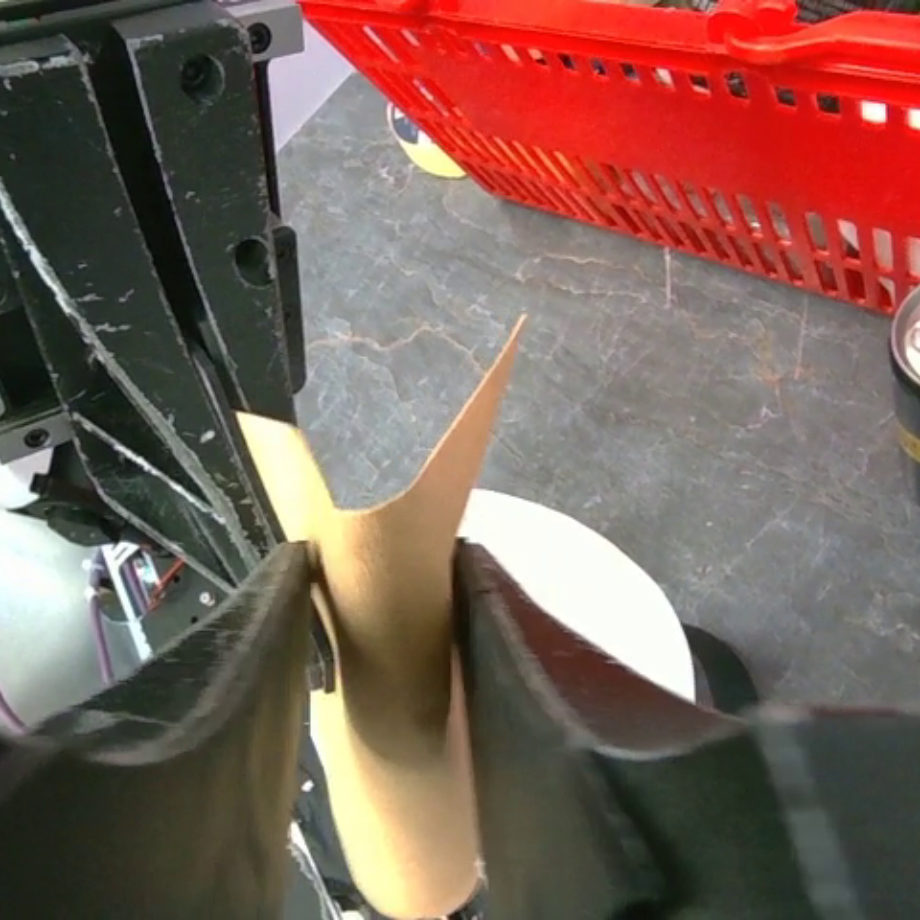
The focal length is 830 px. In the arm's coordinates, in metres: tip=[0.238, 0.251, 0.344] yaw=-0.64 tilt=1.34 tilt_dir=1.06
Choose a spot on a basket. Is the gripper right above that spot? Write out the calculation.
Basket: at (871, 148)
Spot straight below the gripper: (717, 730)
Error right in the image ≈ 0.113 m
Error up in the image ≈ 0.174 m
Image right, in the arm's axes = (cos(yaw), sin(yaw)) = (cos(-0.64), sin(-0.64)) = (0.802, -0.597)
Image up, in the arm's axes = (-sin(yaw), cos(yaw)) = (0.597, 0.802)
Move = error right × image right + error up × image up = 0.113 × (0.802, -0.597) + 0.174 × (0.597, 0.802) = (0.195, 0.072) m
New position = tip + move = (0.238, 0.251) + (0.195, 0.072) = (0.433, 0.323) m
Length of the move = √(0.195² + 0.072²) = 0.208 m
Lined up (within 0.02 m)? 0.208 ≥ 0.02, so no
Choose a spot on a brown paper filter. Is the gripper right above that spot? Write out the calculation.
Brown paper filter: at (391, 723)
Spot straight below the gripper: (717, 730)
Error right in the image ≈ 0.004 m
Error up in the image ≈ -0.028 m
Image right, in the arm's axes = (cos(yaw), sin(yaw)) = (cos(-0.64), sin(-0.64)) = (0.802, -0.597)
Image up, in the arm's axes = (-sin(yaw), cos(yaw)) = (0.597, 0.802)
Move = error right × image right + error up × image up = 0.004 × (0.802, -0.597) + (-0.028) × (0.597, 0.802) = (-0.014, -0.025) m
New position = tip + move = (0.238, 0.251) + (-0.014, -0.025) = (0.224, 0.226) m
Length of the move = √((-0.014)² + (-0.025)²) = 0.029 m
Lined up (within 0.02 m)? 0.029 ≥ 0.02, so no
